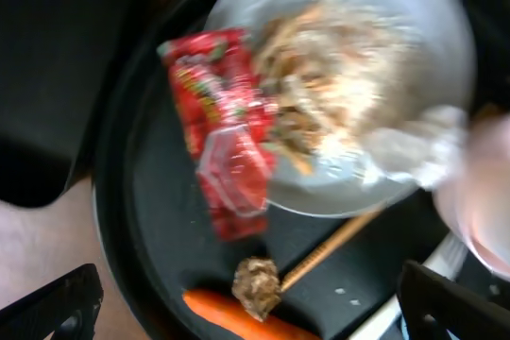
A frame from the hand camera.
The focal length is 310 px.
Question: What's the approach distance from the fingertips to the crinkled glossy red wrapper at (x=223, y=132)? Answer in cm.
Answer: approximately 9.8 cm

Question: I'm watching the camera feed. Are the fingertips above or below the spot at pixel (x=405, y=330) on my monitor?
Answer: above

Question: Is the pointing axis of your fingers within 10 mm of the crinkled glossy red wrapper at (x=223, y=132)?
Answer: no

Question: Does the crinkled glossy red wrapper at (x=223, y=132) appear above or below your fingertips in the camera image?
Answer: above

